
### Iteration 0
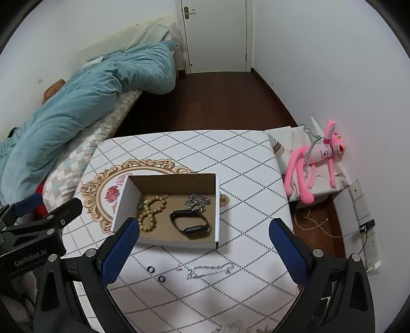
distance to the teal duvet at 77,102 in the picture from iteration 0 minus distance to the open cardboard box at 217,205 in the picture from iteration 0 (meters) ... 0.161

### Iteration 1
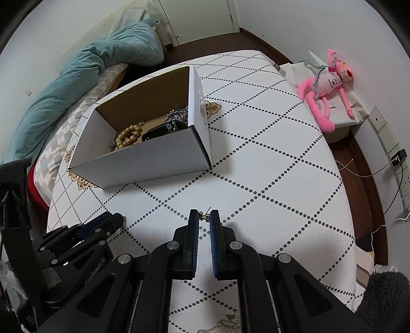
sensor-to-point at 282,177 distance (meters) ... 0.153
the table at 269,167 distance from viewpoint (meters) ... 0.162
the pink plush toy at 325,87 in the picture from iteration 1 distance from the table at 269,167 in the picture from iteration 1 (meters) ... 0.618

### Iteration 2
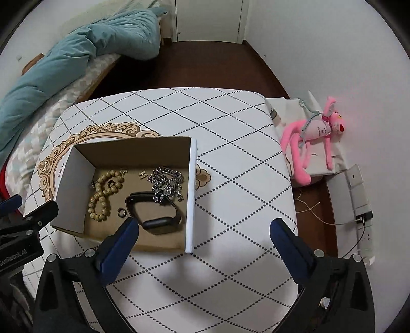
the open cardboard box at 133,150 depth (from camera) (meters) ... 0.188
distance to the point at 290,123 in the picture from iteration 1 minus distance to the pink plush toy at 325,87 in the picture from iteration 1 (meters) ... -0.253
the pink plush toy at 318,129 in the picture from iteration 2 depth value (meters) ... 0.521

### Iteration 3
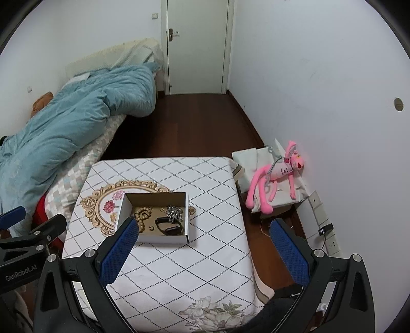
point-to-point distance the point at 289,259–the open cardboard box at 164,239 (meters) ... 0.334
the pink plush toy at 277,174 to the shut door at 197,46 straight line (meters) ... 1.952
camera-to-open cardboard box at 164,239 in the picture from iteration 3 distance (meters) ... 0.353

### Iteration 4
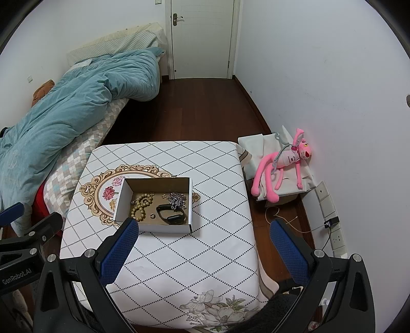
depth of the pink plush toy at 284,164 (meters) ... 0.786
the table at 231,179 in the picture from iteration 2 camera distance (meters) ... 0.227
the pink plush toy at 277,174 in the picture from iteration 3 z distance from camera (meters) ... 0.823
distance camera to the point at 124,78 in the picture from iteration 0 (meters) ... 0.611
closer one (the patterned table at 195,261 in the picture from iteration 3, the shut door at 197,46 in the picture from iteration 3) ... patterned table
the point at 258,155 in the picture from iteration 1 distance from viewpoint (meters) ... 0.171
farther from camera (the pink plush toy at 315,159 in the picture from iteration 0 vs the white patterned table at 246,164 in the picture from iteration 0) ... pink plush toy
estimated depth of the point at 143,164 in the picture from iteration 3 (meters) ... 0.567
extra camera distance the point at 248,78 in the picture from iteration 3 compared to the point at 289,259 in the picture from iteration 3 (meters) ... 1.303
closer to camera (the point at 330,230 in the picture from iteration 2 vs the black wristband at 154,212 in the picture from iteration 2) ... black wristband at 154,212 in the picture from iteration 2
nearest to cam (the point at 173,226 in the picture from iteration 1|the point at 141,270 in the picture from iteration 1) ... point at 141,270 in the picture from iteration 1
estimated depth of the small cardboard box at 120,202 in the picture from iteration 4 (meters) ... 0.345
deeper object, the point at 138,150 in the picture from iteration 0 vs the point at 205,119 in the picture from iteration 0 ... point at 205,119 in the picture from iteration 0
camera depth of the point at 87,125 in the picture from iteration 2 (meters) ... 0.273
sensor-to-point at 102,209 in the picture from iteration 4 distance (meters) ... 0.390
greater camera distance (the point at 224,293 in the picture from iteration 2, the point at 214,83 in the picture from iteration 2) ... point at 214,83 in the picture from iteration 2
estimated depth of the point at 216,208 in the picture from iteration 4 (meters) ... 0.413
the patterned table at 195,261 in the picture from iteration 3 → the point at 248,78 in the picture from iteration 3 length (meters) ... 1.654
